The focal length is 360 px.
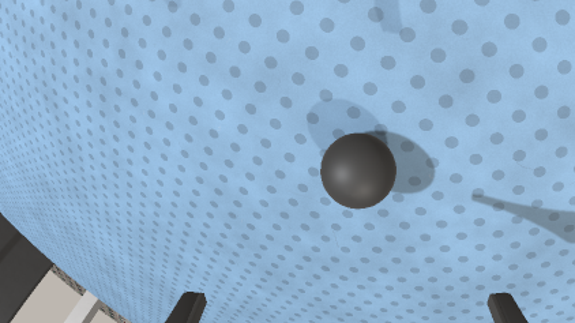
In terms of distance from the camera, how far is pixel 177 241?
349 mm

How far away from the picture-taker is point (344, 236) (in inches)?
9.79

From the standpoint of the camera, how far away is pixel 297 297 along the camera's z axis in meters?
0.329

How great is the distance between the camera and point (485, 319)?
253 millimetres

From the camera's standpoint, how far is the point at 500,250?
0.665 feet

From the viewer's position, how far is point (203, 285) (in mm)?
393

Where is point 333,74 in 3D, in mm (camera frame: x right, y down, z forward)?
(23, -45, 177)

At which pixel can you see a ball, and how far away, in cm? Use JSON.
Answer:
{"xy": [359, 171], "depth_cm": 16.3}

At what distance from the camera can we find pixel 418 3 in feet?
0.456

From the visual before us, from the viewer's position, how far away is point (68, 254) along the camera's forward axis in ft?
1.902

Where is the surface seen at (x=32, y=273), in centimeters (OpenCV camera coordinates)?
(-180.3, 74.8, 196.1)
